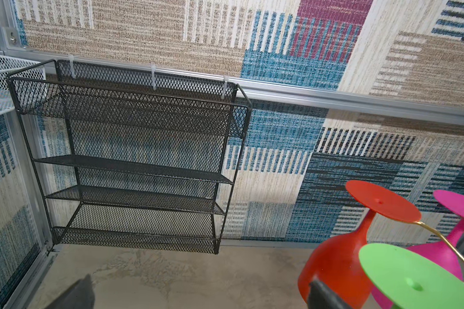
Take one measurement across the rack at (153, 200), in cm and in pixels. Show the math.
Physical span ≈ 41.8 cm
Edges: (28, 149), (223, 162)
Span in the image = sqrt((223 - 28)^2 + (162 - 149)^2) = 195 px
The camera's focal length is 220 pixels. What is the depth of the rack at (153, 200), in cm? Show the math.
Depth = focal length * physical span / span in the image = 220 * 41.8 / 195 = 47.2 cm
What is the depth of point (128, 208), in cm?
53.4
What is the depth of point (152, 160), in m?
0.523
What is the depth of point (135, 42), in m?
0.409
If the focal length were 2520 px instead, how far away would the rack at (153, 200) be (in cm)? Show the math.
Depth = focal length * physical span / span in the image = 2520 * 41.8 / 195 = 540.2 cm
